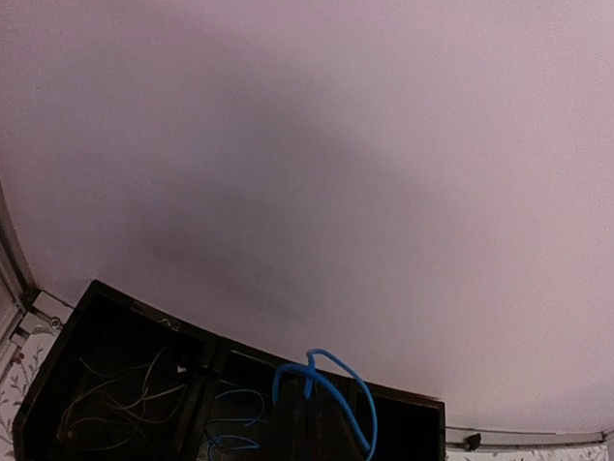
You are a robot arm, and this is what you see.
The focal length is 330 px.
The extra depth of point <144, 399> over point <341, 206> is 9.9 cm.
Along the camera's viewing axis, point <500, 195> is 13.6 cm out.
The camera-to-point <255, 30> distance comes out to 10.5 cm.
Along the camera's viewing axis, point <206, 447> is 25.1 cm out.
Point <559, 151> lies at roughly 11.5 cm from the camera.
